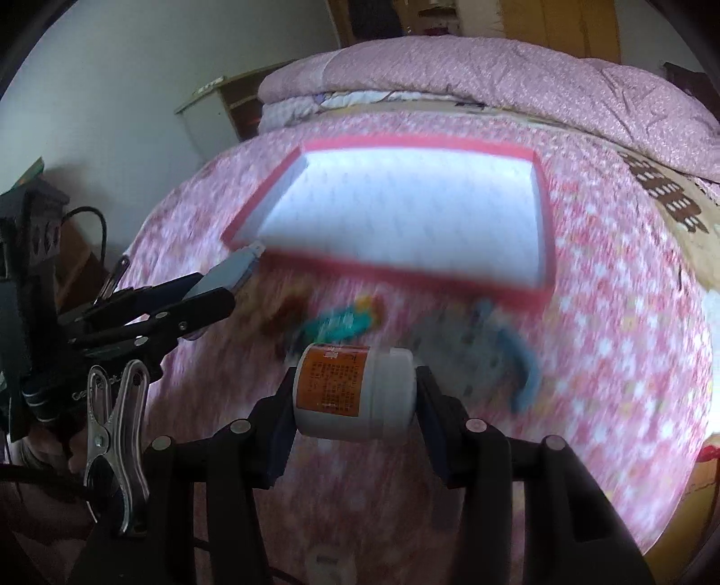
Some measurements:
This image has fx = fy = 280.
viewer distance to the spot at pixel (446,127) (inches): 14.4
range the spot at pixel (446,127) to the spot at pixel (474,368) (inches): 15.4
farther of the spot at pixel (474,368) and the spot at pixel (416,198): spot at pixel (416,198)
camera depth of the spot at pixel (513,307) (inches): 6.6
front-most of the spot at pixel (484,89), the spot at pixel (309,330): spot at pixel (309,330)
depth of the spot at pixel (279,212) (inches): 11.2
